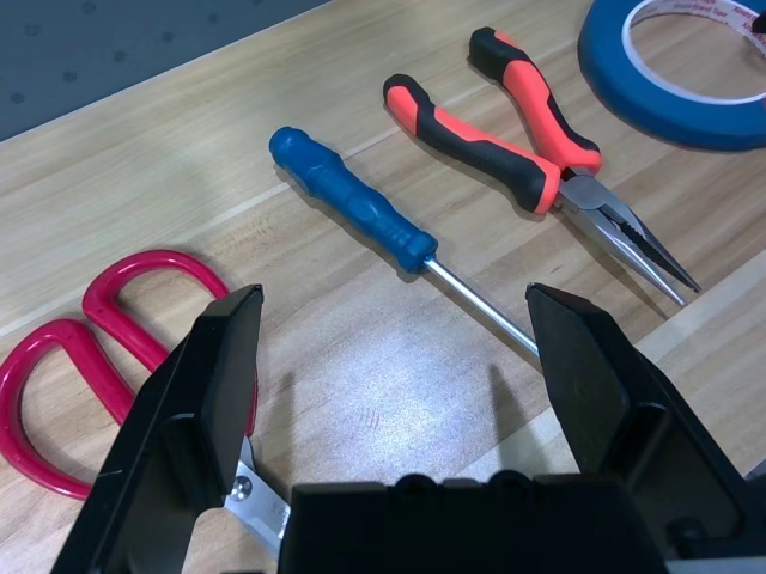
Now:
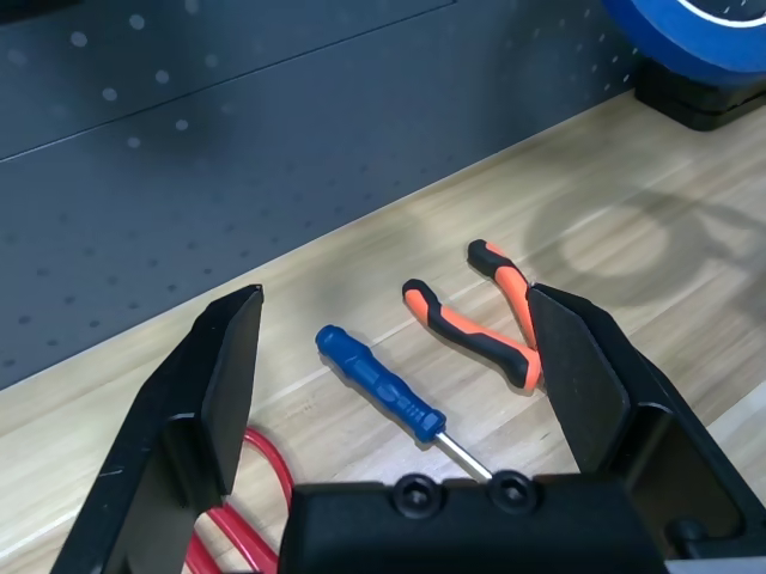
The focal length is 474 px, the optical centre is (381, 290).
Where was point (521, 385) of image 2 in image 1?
[531, 208]
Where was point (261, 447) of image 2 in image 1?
[200, 277]
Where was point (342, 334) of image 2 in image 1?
[304, 138]
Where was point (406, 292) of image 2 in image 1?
[389, 89]
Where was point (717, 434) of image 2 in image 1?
[763, 270]
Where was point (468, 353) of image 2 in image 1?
[467, 169]
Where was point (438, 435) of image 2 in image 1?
[428, 263]
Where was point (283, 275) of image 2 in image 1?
[227, 70]
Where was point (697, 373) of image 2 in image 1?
[741, 201]
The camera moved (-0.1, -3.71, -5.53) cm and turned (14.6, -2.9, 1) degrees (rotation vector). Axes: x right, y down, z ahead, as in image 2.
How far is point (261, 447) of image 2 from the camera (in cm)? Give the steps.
In image 1: (200, 277)
Lens distortion: small
Without the rotation = (200, 277) rotated by (-14.6, 2.9, -1) degrees = (224, 402)
Parallax in y = 402 - 447 = -45 px
Pixels from centre = 402 - 290 = 112 px
Depth = (focal length · move down - pixels from centre · move ahead) / parallax = (474 · (-3.71) - 112 · (-5.53)) / (-45) = (-1758.54 - (-619.36)) / (-45) = -1139.18 / (-45) = 25.3 cm
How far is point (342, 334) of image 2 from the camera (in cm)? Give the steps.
In image 1: (304, 138)
Lens distortion: small
Without the rotation = (304, 138) rotated by (-14.6, 2.9, -1) degrees = (330, 265)
Parallax in y = 265 - 334 = -69 px
Pixels from centre = 265 - 290 = -25 px
Depth = (focal length · move down - pixels from centre · move ahead) / parallax = (474 · (-3.71) - (-25) · (-5.53)) / (-69) = (-1758.54 - 138.25) / (-69) = -1896.79 / (-69) = 27.5 cm
